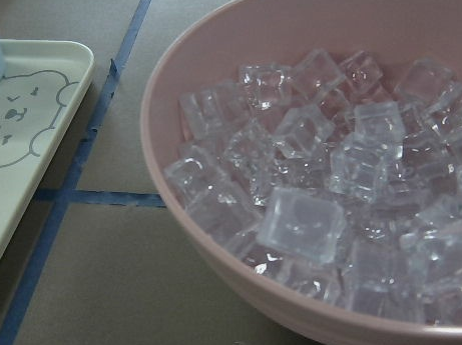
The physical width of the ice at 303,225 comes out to three centimetres.
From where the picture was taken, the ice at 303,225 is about sixteen centimetres away.
